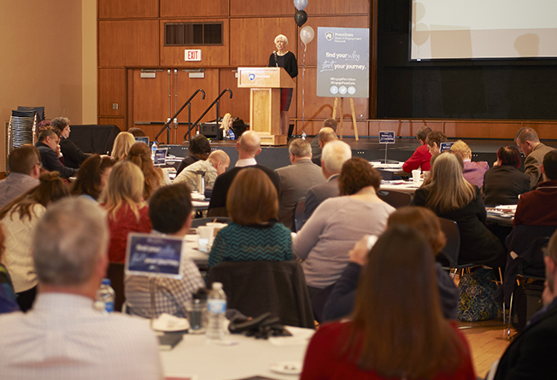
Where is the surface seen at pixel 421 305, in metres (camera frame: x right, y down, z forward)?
(0.30, 0.24, 1.45)

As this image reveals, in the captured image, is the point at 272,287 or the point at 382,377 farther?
the point at 272,287

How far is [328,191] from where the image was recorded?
4643mm

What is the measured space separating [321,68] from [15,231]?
329 inches

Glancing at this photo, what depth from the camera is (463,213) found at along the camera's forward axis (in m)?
4.93

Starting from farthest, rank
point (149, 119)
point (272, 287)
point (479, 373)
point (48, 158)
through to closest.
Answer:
point (149, 119) > point (48, 158) > point (479, 373) > point (272, 287)

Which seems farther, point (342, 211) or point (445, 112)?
point (445, 112)

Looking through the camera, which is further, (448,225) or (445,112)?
(445,112)

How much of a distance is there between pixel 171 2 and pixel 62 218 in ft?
45.2

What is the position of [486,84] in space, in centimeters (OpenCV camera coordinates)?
(412, -210, 1364)

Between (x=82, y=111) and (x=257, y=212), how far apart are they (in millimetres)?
13456

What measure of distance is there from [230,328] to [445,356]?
1.10 metres

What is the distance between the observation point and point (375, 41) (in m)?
13.8

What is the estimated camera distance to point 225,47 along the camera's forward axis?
14.4 metres

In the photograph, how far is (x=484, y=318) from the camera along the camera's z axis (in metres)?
5.42

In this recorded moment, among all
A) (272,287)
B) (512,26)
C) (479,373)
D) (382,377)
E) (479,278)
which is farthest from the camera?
(512,26)

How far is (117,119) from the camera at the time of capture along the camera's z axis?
15.3 meters

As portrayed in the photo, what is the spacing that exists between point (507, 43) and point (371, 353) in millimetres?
12525

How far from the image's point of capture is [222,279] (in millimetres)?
2983

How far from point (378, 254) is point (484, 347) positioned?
11.8ft

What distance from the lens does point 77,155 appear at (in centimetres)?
875

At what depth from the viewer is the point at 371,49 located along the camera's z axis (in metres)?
13.8

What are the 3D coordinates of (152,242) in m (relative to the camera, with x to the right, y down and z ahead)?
(-0.41, 0.17, 2.28)
